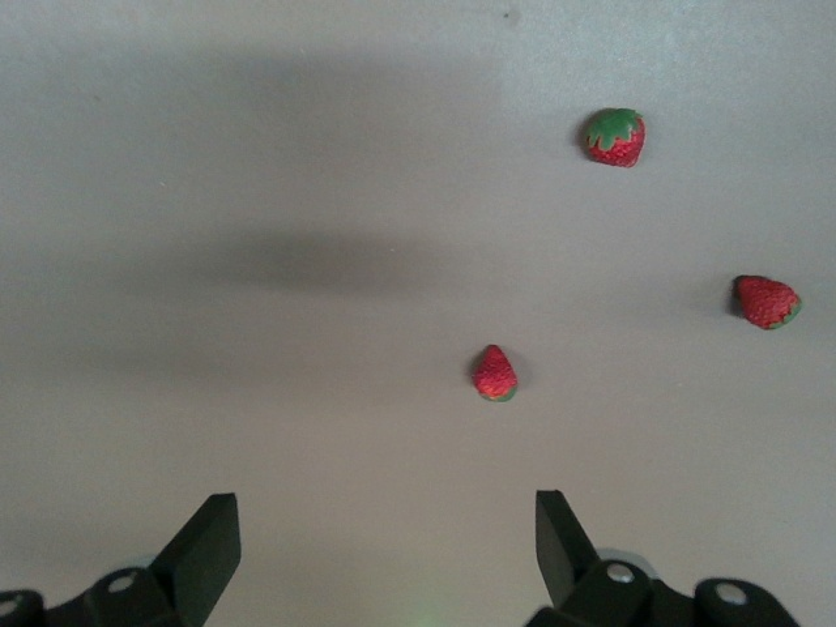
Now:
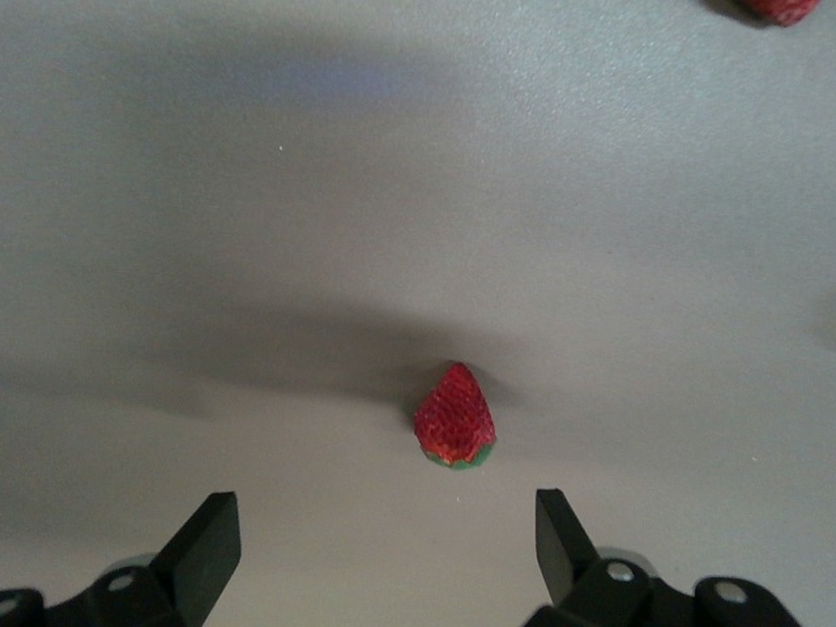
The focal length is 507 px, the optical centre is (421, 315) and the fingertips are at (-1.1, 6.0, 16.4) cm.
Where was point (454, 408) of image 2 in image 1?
[492, 369]
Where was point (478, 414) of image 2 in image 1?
[506, 371]
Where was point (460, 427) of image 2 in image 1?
[496, 379]
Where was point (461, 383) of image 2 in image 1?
[495, 355]
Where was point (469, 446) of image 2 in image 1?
[502, 388]
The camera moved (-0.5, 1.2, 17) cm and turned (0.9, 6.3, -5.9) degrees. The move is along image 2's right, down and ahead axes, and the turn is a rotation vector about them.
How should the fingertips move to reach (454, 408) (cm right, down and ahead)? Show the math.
In image 1: (492, 369)
Lens distortion: small, but the shift is too small to rely on once the turn is undone
Depth ≈ 18.9 cm
Right of the camera = (x - centre x) · depth / focal length = (454 - 421) · 18.9 / 507 = 1.2 cm
Down from the camera = (y - centre y) · depth / focal length = (408 - 315) · 18.9 / 507 = 3.5 cm
From the fingertips = (right, down, depth) - fingertips = (1.2, 3.5, 18.9) - (-1.1, 6.0, 16.4) = (2.3, -2.5, 2.5) cm
Between the fingers? no
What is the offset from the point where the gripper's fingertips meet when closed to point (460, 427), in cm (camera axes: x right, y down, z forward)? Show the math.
In image 1: (496, 379)
Lens distortion: small
With the camera's turn undone = (496, 379) rotated by (-0.9, -6.3, 5.9) degrees = (433, 391)
Parallax in y = 391 - 427 = -36 px
Pixels from centre = 391 - 315 = 76 px
Depth = (focal length · move down - pixels from centre · move ahead) / parallax = (507 · 1.2 - 76 · 17) / (-36) = (608.4 - 1292) / (-36) = -683.6 / (-36) = 19.0 cm
Right of the camera = (x - centre x) · depth / focal length = (460 - 421) · 19.0 / 507 = 1.5 cm
Down from the camera = (y - centre y) · depth / focal length = (427 - 315) · 19.0 / 507 = 4.2 cm
From the fingertips = (right, down, depth) - fingertips = (1.5, 4.2, 19.0) - (-1.1, 6.0, 16.4) = (2.6, -1.8, 2.6) cm
Between the fingers? no
